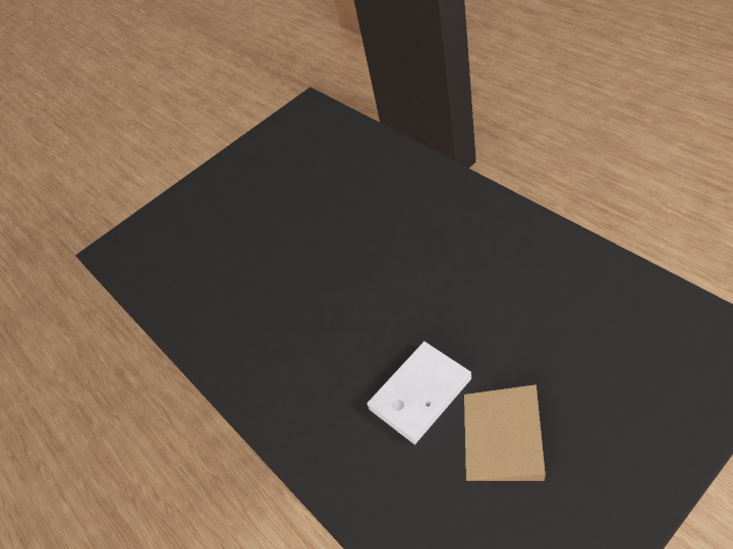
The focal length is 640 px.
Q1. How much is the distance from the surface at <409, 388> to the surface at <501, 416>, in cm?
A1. 11.6 centimeters

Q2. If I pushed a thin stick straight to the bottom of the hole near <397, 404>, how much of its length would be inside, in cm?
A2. 0.4 centimeters

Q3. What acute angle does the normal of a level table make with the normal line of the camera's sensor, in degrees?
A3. 40 degrees

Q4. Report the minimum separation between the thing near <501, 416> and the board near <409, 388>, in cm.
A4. 0.6 centimeters

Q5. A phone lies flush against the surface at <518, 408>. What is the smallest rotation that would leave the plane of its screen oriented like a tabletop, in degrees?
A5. 14 degrees

